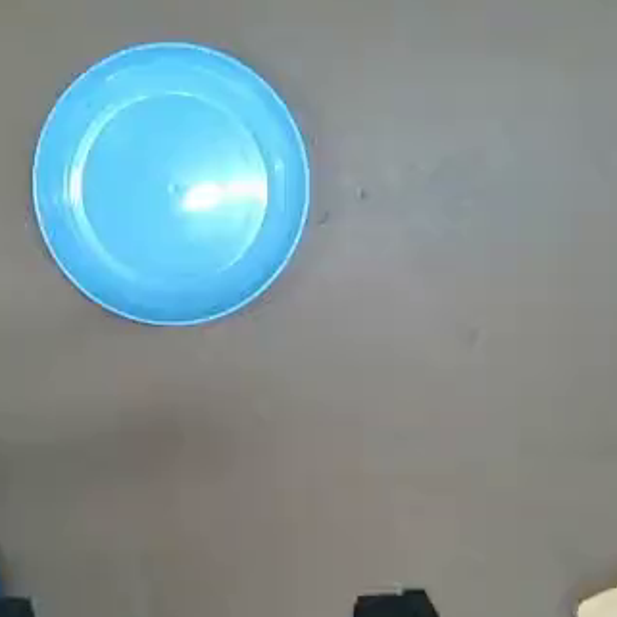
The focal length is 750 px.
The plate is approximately 19.6 cm in width.
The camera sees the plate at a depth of 54.3 cm.
